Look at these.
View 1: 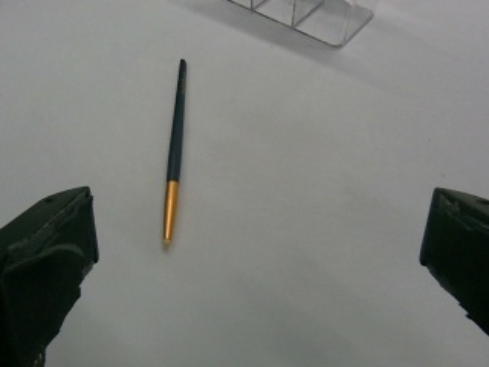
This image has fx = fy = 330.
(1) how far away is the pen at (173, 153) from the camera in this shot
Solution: 20.7 cm
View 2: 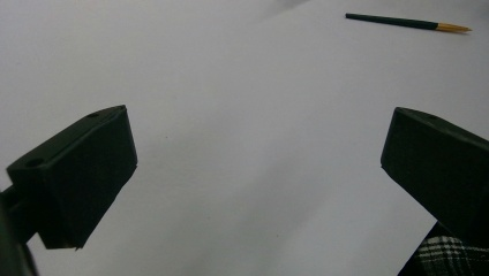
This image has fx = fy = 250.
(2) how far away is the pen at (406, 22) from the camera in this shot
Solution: 31.1 cm
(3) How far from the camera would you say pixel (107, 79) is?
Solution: 24.1 cm
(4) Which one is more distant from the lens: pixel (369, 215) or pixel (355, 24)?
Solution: pixel (355, 24)
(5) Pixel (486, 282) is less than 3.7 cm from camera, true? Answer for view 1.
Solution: no
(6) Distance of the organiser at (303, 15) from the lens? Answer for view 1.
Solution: 27.2 cm
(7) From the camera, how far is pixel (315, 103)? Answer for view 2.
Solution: 23.0 cm
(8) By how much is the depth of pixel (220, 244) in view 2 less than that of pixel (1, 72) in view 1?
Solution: 9.9 cm
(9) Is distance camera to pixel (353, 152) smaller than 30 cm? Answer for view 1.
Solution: yes
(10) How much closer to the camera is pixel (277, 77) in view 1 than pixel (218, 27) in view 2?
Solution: 5.2 cm
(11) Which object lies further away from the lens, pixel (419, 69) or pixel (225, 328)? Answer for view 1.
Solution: pixel (419, 69)
